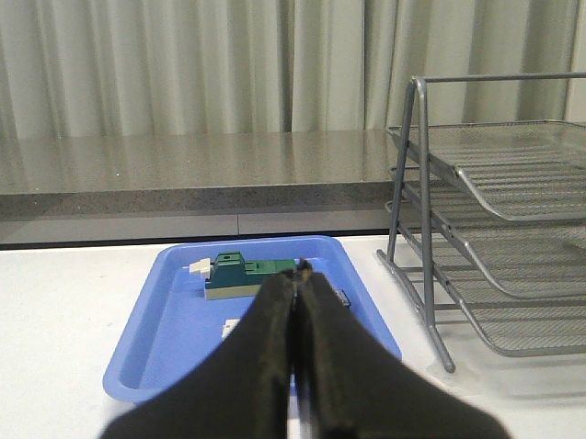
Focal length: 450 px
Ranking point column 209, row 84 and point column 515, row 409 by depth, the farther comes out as point column 209, row 84.
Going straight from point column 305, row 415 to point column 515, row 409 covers 37 cm.
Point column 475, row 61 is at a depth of 125 cm.
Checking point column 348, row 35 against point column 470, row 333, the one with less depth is point column 470, row 333.
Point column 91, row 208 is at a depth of 74 cm.
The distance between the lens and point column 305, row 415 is 9 cm.
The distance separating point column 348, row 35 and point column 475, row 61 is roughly 37 cm.
